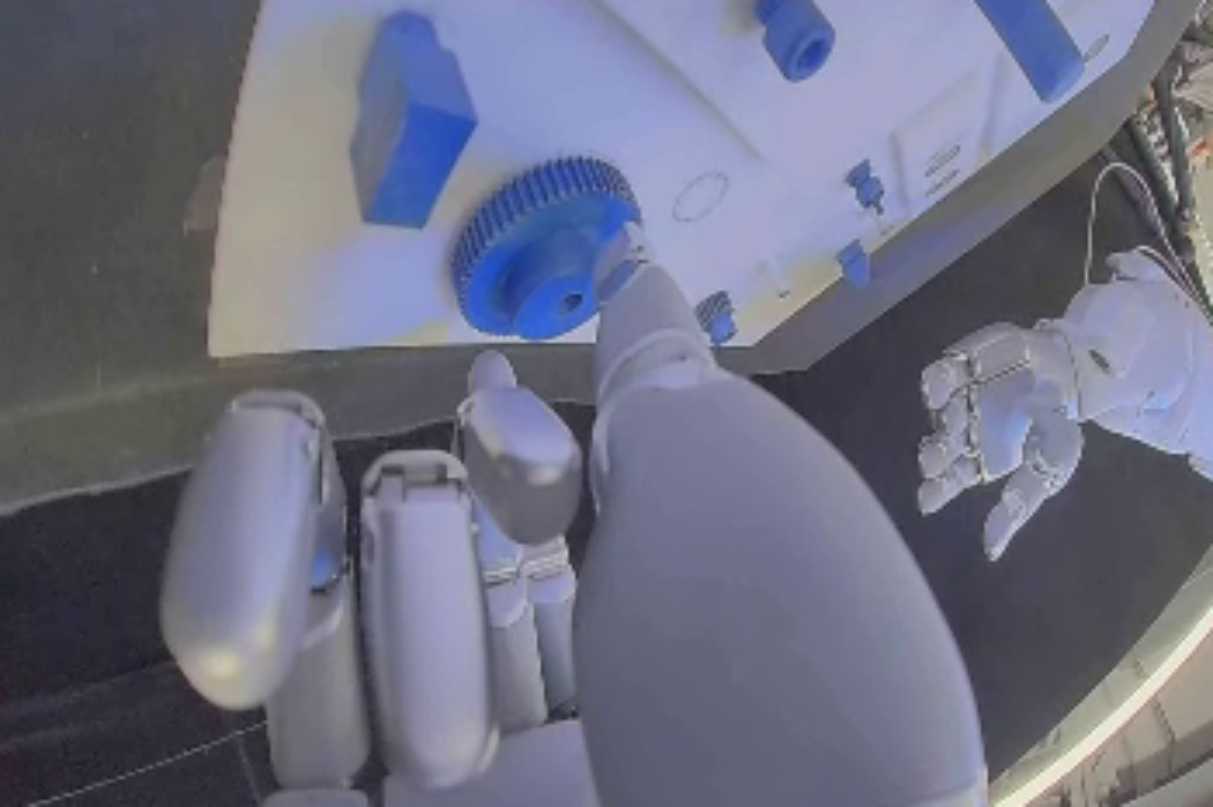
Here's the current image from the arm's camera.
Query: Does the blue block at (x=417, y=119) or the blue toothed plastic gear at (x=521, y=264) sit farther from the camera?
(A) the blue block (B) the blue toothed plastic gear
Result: B
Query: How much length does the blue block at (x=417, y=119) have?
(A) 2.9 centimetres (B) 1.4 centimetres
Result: A
